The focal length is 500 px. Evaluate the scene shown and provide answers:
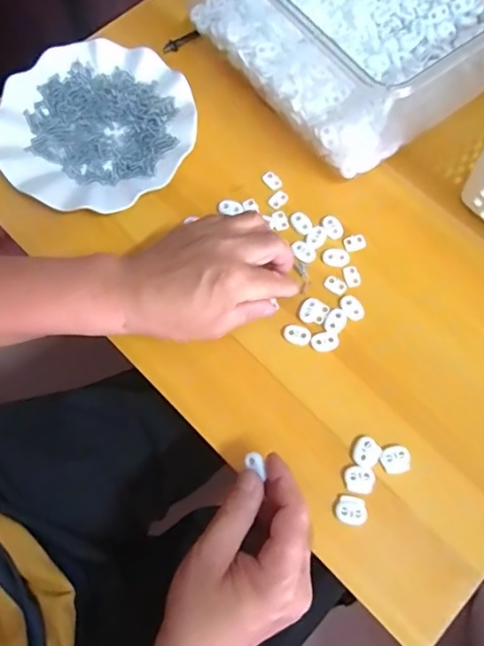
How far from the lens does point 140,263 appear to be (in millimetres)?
370

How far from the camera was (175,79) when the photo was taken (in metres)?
0.478

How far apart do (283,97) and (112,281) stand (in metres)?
0.234

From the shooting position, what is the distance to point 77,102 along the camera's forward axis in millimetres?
482

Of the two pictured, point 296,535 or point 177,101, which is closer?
point 296,535

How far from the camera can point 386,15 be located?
528 mm

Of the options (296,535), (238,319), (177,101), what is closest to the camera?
(296,535)

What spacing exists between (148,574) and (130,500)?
0.210ft

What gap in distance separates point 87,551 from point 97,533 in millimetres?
16

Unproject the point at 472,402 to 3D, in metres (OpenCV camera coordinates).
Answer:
(0.187, 0.064, 0.402)

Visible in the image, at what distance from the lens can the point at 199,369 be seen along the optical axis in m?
0.422

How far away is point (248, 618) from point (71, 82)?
48.2 centimetres

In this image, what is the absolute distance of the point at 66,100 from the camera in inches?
18.95

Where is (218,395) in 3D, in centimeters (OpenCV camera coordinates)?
(-2.0, 6.1, 41.9)

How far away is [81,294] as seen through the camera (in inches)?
13.77

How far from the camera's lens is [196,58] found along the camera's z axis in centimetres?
52.0

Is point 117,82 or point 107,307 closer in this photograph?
point 107,307

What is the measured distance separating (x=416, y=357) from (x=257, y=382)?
0.136 m

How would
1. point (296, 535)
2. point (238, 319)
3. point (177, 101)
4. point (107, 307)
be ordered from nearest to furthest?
point (296, 535) < point (107, 307) < point (238, 319) < point (177, 101)

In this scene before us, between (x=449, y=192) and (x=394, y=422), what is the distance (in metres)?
0.224

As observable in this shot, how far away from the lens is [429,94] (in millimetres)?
472

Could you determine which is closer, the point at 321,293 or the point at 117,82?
the point at 321,293

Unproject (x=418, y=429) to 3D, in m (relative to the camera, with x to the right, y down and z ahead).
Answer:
(0.144, 0.086, 0.405)
